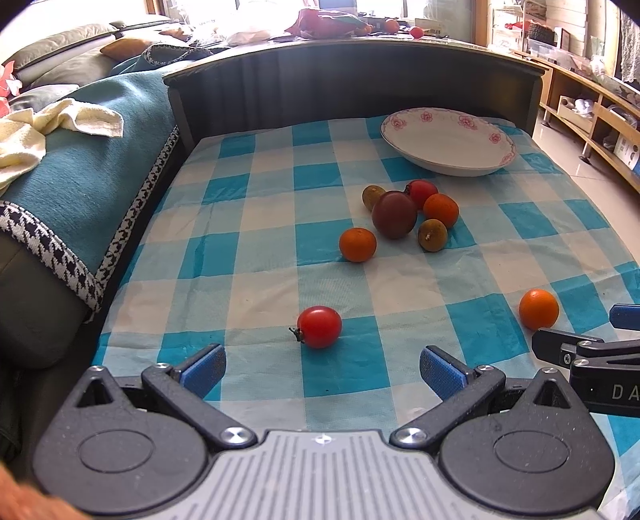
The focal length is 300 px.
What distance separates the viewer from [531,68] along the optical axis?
30.6cm

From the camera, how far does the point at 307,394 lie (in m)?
0.176

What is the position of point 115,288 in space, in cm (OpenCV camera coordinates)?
(-21.6, 1.2, 25.8)

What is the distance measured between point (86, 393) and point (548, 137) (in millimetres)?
1695

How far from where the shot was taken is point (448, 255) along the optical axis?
0.239m

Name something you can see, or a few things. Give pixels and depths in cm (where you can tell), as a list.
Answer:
- brownish-green fruit (432, 235): 23.6 cm
- teal-covered sofa (72, 176)
- counter (272, 224): 28.3 cm
- red cherry tomato (319, 326): 18.4 cm
- dark purple plum (394, 214): 23.9 cm

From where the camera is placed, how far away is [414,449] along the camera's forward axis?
0.057 metres

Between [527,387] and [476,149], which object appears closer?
[527,387]

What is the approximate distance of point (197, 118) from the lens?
0.392 m

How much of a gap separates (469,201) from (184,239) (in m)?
0.299

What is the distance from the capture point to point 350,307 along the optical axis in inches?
8.53

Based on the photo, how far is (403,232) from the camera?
247 mm

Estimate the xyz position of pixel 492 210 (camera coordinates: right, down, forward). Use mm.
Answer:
(178, -70, 269)

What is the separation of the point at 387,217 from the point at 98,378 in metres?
0.227

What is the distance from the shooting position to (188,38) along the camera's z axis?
3.750 ft

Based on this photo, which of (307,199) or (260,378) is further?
(307,199)

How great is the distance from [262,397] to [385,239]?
0.166 metres
